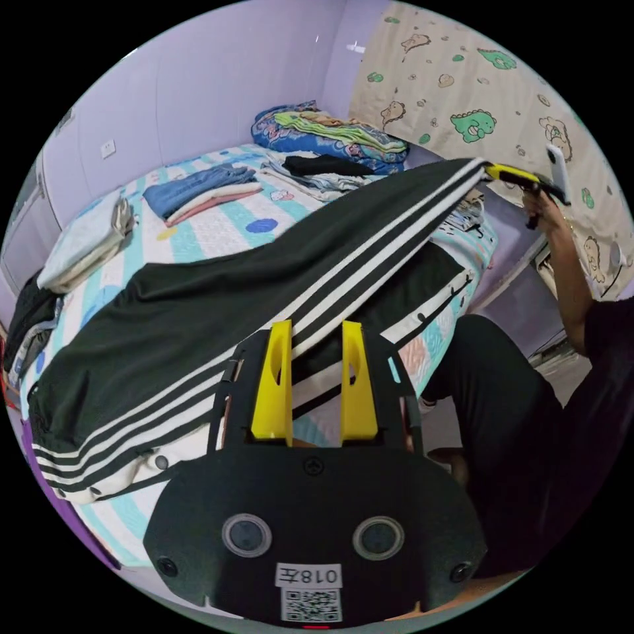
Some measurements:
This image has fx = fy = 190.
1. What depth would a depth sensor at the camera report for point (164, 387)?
0.19 meters
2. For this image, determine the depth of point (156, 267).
0.26 meters
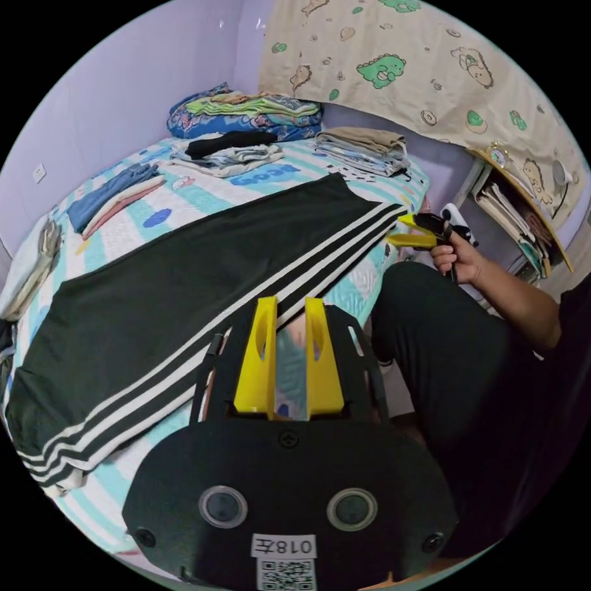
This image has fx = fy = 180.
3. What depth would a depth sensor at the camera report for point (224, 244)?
0.32 meters
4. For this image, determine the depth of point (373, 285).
0.36 meters
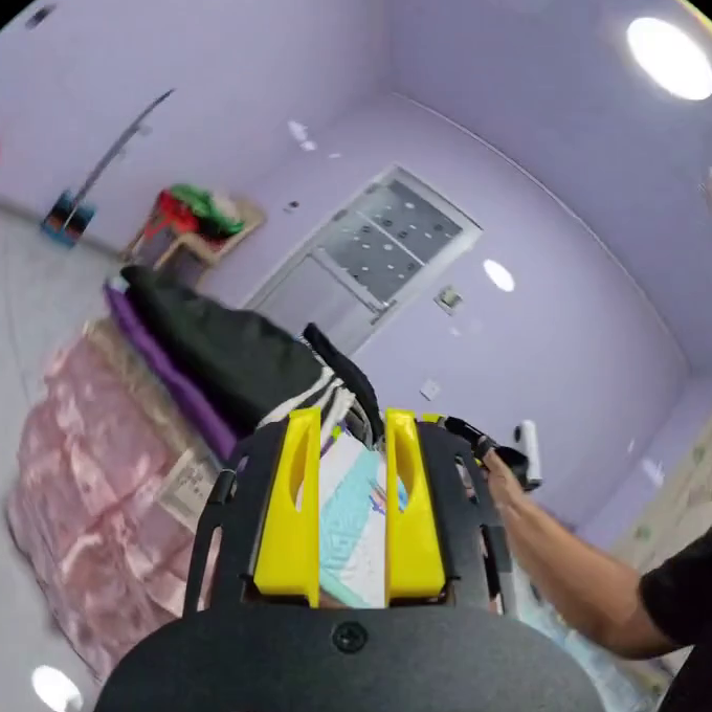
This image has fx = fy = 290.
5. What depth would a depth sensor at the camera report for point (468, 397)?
2.10 meters
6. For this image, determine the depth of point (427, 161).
2.39 meters
